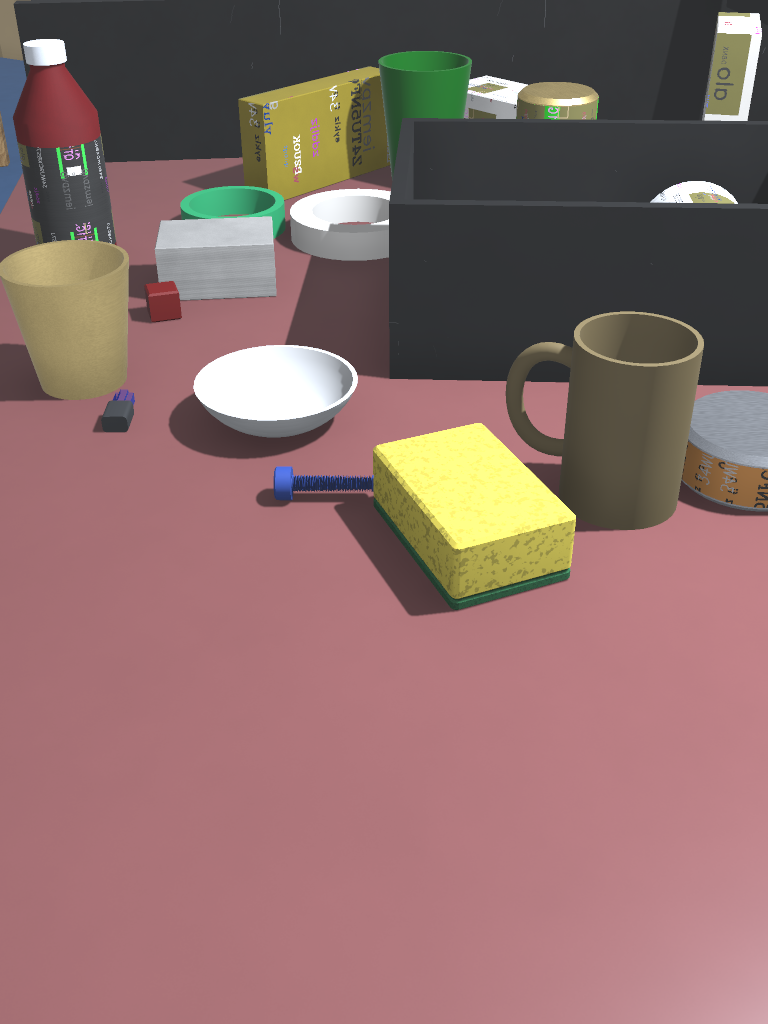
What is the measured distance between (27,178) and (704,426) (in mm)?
566

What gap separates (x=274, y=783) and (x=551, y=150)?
0.58 m

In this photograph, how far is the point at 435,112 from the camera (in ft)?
3.37

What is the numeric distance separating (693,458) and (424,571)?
0.562 feet

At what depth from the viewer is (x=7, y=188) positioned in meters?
3.28

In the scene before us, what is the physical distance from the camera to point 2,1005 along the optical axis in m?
0.38

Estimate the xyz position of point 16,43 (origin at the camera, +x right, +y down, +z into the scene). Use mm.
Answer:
(-1538, -1961, 4668)

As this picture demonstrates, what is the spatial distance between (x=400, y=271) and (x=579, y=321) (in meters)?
0.12

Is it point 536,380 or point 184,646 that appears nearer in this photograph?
point 184,646

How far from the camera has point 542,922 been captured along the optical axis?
0.40m

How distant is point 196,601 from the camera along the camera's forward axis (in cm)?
55.4

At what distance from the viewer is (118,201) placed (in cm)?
106.2

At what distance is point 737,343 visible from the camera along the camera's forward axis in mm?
725

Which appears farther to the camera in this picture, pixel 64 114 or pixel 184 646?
pixel 64 114

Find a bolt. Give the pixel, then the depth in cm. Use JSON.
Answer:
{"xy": [315, 483], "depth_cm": 62.3}

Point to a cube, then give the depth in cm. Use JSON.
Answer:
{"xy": [163, 301], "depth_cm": 82.3}

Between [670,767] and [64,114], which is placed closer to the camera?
[670,767]

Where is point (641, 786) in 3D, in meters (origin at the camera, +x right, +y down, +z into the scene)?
(0.105, 0.111, 0.453)

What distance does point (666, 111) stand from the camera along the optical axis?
1332 mm
